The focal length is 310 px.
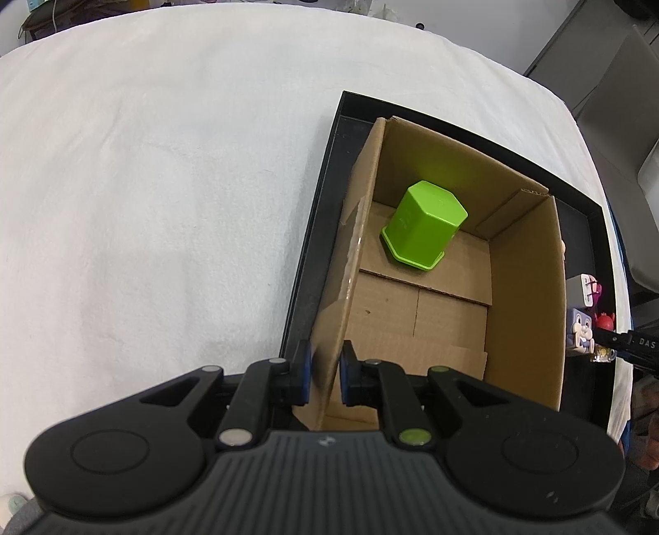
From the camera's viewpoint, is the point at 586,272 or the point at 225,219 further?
the point at 586,272

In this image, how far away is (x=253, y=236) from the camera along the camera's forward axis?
0.821 feet

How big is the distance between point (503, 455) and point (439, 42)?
0.63 metres

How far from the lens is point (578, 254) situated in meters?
0.32

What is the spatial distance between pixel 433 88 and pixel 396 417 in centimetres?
45.1

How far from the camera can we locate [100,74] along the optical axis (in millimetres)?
284

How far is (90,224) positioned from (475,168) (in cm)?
33.5

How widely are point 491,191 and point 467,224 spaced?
49 millimetres

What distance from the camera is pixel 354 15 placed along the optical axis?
1.330ft

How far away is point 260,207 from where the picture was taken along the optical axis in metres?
0.26

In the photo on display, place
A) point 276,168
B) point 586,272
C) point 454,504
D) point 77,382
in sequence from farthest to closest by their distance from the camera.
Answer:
1. point 586,272
2. point 276,168
3. point 77,382
4. point 454,504

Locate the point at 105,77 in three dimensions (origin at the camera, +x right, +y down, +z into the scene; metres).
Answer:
(-0.320, -0.288, 0.284)

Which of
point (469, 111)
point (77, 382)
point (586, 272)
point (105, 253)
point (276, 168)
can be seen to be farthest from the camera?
point (469, 111)

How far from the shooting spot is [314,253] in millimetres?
251

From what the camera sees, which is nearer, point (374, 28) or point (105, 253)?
point (105, 253)

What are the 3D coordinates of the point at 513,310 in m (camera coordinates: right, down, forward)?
(0.152, 0.027, 0.218)

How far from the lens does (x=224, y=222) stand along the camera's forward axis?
0.818 ft

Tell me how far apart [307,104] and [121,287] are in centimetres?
27.0

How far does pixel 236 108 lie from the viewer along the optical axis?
0.961 feet

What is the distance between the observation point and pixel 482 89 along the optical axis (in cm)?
39.7

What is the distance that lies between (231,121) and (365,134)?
0.14 m

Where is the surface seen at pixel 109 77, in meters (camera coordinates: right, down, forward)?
(-0.310, -0.284, 0.285)

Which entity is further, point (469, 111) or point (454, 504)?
point (469, 111)
